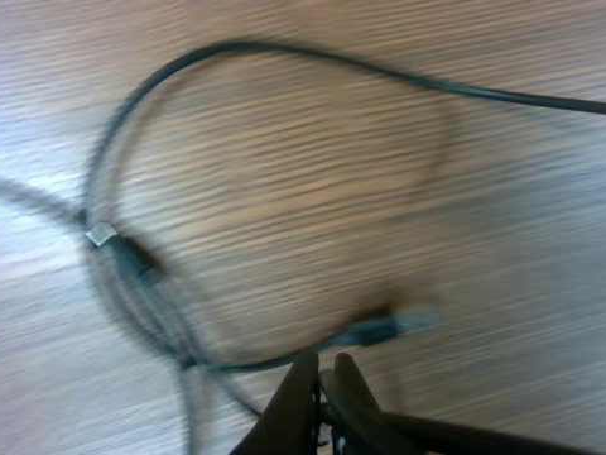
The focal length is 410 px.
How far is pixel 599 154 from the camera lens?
15.5 centimetres

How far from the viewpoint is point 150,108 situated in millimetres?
147

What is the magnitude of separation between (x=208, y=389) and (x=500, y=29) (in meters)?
0.175

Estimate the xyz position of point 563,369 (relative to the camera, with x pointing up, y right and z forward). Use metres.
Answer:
(-0.058, 0.107, 0.160)

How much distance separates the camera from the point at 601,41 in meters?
0.152

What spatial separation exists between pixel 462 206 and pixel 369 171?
39mm

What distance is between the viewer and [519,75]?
15.2cm

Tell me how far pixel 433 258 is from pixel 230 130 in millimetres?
90

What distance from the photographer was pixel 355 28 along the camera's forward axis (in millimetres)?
148

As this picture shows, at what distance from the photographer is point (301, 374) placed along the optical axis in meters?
0.080

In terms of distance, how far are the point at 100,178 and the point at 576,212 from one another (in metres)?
0.181

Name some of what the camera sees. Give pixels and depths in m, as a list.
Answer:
- small plugs (394, 324): 0.156 m

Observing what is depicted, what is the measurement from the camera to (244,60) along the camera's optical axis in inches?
5.81

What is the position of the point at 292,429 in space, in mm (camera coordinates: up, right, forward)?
(-30, -2, 61)

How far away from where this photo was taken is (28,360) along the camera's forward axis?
15.1 cm
